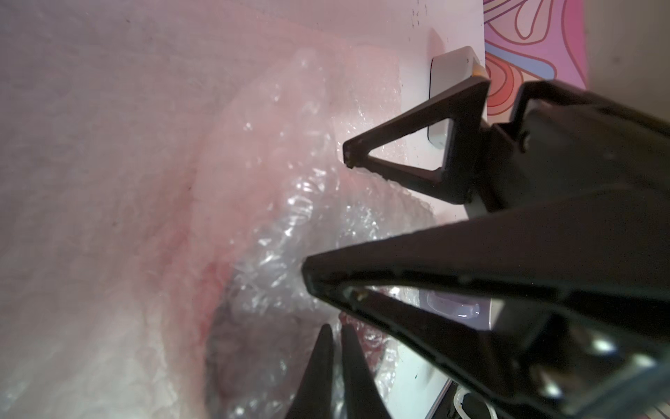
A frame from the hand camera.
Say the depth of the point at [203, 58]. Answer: 13.3 centimeters
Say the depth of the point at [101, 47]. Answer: 10.5 centimeters
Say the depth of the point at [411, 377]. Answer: 30.9 centimeters
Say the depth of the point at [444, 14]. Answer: 35.6 centimeters
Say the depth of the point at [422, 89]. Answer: 31.2 centimeters
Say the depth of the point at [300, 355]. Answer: 10.4 centimeters
